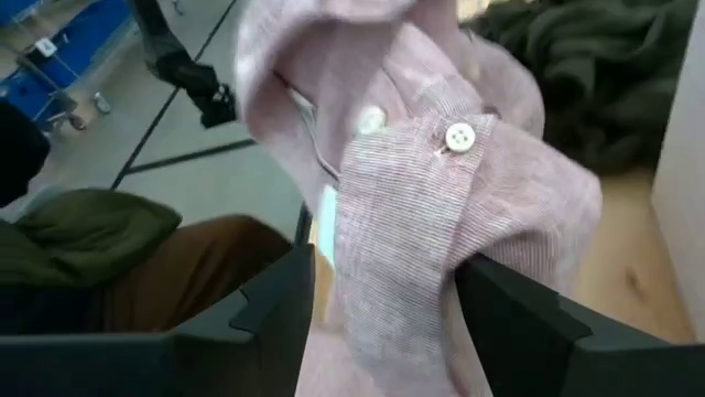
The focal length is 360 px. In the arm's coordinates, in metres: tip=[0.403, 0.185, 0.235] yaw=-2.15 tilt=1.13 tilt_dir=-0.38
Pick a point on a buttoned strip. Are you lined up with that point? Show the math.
Buttoned strip: at (413, 188)
Going straight down, the gripper lands at: (389, 262)
Offset right in the picture ≈ 0.013 m
Offset up in the picture ≈ 0.013 m
Picture right, in the arm's axes = (cos(yaw), sin(yaw)) = (cos(-2.15), sin(-2.15)) = (-0.547, -0.837)
Picture up, in the arm's axes = (-sin(yaw), cos(yaw)) = (0.837, -0.547)
Move = offset right * picture right + offset up * picture up = 0.013 * (-0.547, -0.837) + 0.013 * (0.837, -0.547) = (0.004, -0.018) m
Target = tip + move = (0.403, 0.185) + (0.004, -0.018) = (0.407, 0.167) m
Distance to move = sqrt(0.004^2 + (-0.018)^2) = 0.018 m
Lined up (within 0.02 m)? 0.018 < 0.02, so yes
